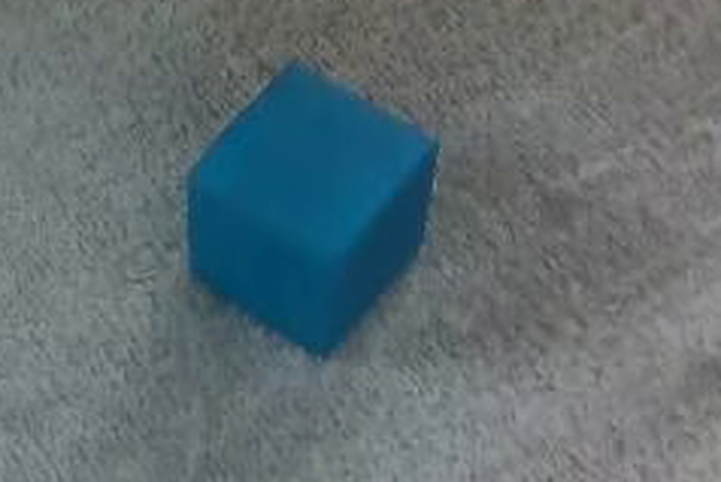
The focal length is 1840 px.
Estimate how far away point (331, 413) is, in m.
0.368
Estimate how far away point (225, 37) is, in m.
0.411
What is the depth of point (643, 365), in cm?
36.7
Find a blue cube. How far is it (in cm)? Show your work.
Location: (313, 189)
Edge pixels: (244, 306), (372, 108)
Size in the image = √((372 - 244)² + (306 - 108)²) = 236 px
Real size ≈ 4.7 cm
Depth = focal length · real size / size in the image = 1840 · 4.7 / 236 = 36.6 cm
